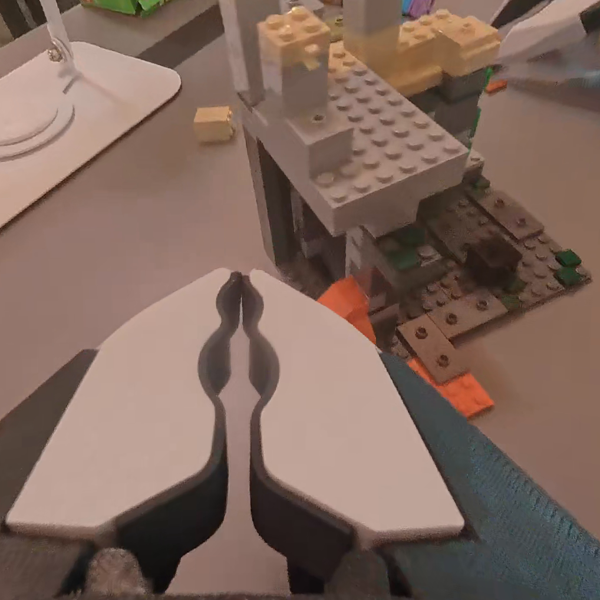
(1) The part-built brick structure at (372, 134) is how far from the camera? Answer in centimetres. Round it. Use a full sentence.
Solution: The estimated depth of the part-built brick structure at (372, 134) from the camera is 17 centimetres.
(2) Which has more distance from the camera: the point at (307, 174) or the point at (63, 210)? Use a full sentence.
Solution: Between the point at (63, 210) and the point at (307, 174), the object deeper in the scene is the point at (63, 210).
(3) Which is the more distant of the point at (446, 553) and the point at (431, 298)? Use a full sentence.
Solution: Comparing the point at (431, 298) and the point at (446, 553), the more distant object is the point at (431, 298).
(4) What's the z-distance of the point at (80, 420) from the camera? Answer in centimetres. Round it. Use a full sentence.
Solution: The camera sees the point at (80, 420) at a depth of 7 centimetres.
